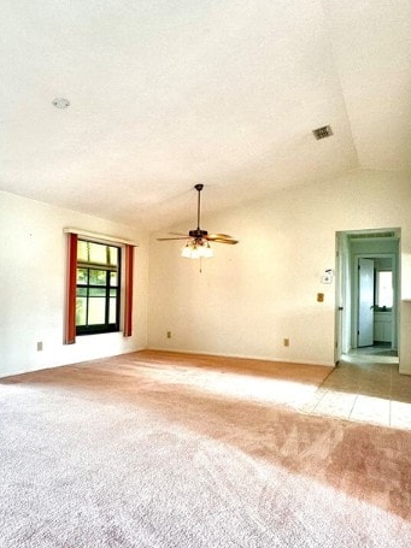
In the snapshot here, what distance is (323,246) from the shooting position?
620 centimetres

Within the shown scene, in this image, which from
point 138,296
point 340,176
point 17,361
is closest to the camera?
point 17,361

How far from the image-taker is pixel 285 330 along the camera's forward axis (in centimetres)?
644

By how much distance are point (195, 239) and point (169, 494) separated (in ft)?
11.7

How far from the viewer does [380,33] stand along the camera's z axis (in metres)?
2.84

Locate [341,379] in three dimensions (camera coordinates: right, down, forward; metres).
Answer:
(1.89, 1.48, 5.10)

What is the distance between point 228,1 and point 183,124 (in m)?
1.52

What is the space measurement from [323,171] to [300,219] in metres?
0.88

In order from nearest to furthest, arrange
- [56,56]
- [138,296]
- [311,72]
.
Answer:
[56,56] → [311,72] → [138,296]

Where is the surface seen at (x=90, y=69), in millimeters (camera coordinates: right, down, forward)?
(-912, -1625, 3045)

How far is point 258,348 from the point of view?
6.66 meters

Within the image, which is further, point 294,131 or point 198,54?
point 294,131

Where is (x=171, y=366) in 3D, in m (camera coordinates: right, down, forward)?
(-0.53, 1.49, 5.89)

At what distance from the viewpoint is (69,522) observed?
1.82 metres

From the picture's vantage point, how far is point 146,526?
179cm

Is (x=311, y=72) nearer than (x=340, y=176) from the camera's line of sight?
Yes

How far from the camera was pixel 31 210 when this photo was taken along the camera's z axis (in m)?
5.39

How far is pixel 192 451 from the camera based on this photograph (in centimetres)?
268

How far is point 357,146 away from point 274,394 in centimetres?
349

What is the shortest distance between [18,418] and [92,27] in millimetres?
3219

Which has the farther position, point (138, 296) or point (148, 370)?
point (138, 296)

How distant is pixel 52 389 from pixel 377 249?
7198mm

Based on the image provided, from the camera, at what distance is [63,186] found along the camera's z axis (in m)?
5.09
